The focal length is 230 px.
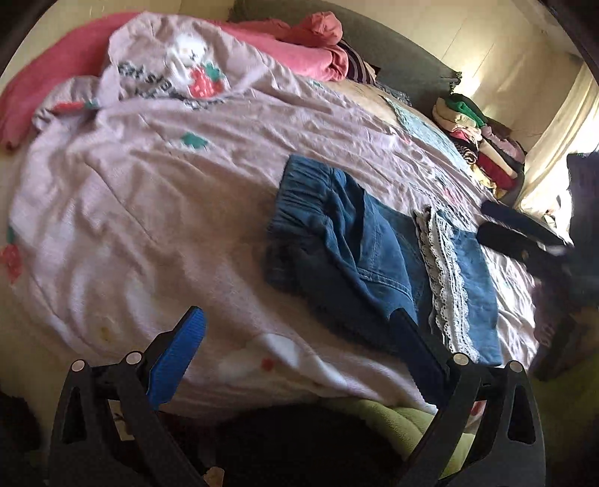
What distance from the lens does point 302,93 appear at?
447 mm

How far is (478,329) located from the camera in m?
0.216

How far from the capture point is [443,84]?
137.8cm

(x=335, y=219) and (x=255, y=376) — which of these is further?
(x=335, y=219)

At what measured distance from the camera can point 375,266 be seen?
0.170 meters

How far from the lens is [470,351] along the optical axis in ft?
0.576

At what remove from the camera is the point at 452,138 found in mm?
1350

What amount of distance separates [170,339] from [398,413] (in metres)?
0.178

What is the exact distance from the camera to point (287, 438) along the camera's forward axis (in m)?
0.114

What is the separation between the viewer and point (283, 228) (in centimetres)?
14.9

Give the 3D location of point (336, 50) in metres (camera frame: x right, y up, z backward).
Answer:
(0.194, 0.957, -0.808)

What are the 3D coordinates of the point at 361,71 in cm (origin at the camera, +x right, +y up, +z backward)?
(42.9, 116.4, -116.1)

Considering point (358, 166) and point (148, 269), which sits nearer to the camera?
point (148, 269)

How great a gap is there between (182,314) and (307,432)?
0.381 ft

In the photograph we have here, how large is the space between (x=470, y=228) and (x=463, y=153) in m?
1.431

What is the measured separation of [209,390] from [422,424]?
169mm

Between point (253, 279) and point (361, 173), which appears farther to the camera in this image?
point (361, 173)
